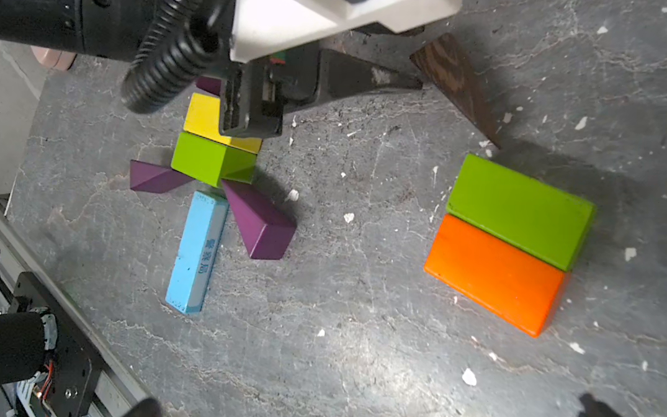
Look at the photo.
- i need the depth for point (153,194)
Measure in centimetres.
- 40.9 cm
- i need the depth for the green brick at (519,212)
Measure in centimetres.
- 18.1 cm
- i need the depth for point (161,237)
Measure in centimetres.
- 39.4 cm
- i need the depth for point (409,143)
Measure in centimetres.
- 25.1 cm
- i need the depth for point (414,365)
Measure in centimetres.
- 23.6 cm
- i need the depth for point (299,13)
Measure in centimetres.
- 12.9 cm
